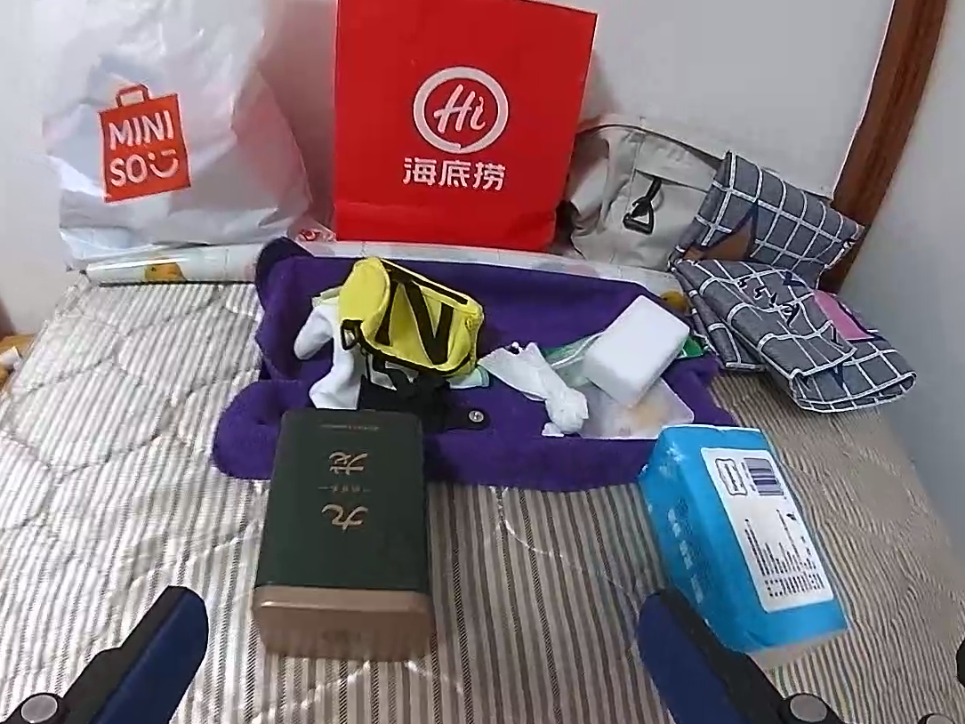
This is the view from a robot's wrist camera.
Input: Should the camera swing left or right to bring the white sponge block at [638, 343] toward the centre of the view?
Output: right
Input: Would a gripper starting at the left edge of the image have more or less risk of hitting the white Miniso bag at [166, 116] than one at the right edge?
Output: more
